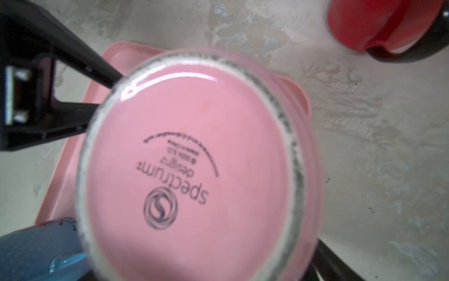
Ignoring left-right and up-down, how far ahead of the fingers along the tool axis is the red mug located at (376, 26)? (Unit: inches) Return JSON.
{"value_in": 3.2}

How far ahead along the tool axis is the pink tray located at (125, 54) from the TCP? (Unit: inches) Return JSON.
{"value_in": 7.1}

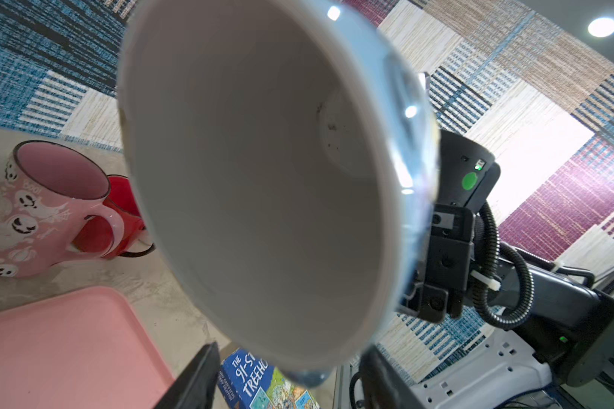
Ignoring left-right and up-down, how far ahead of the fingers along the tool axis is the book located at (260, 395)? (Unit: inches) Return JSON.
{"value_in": 5.4}

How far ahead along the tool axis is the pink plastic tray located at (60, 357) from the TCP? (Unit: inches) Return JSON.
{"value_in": 3.7}

